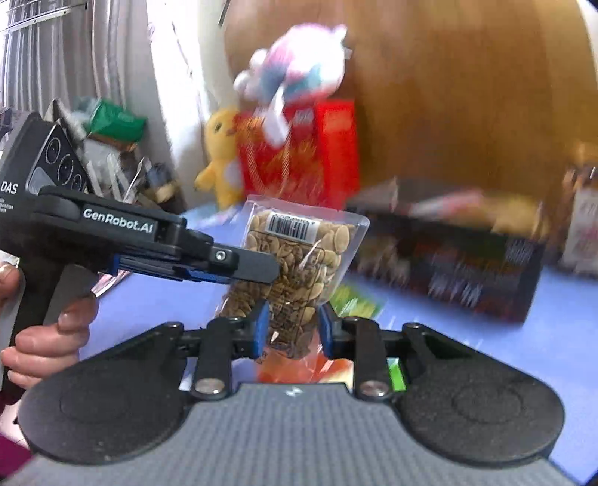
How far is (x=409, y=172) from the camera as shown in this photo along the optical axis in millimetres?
422

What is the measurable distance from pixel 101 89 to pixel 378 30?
107.7 cm

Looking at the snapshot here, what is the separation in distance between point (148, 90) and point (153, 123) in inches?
4.07

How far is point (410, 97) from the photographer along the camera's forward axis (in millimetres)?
363

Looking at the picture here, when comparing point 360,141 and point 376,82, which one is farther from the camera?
point 360,141

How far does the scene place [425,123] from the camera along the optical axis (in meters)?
0.367

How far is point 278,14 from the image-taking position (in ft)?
1.418

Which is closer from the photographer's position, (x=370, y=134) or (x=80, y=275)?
(x=80, y=275)

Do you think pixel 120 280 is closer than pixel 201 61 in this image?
Yes

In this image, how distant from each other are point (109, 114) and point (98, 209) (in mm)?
748

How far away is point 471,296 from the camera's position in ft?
0.648

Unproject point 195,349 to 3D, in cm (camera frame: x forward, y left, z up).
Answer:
(8.4, 3.2, -3.6)

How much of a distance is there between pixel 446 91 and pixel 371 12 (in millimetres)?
179

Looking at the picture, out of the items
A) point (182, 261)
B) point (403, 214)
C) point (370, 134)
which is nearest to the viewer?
point (182, 261)

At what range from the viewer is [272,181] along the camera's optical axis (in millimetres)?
470

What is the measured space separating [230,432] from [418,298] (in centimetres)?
23.6

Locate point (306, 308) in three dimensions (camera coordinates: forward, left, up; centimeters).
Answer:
(13.8, -0.8, -3.5)

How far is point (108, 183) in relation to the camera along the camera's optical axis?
68.1 cm

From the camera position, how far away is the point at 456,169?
0.363m

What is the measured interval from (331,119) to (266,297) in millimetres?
314

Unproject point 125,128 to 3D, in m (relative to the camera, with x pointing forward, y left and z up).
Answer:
(0.671, 0.492, 0.331)

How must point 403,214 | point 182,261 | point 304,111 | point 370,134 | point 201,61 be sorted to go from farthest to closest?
point 201,61 > point 370,134 > point 304,111 > point 403,214 > point 182,261

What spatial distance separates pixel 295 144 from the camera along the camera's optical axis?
40.1cm
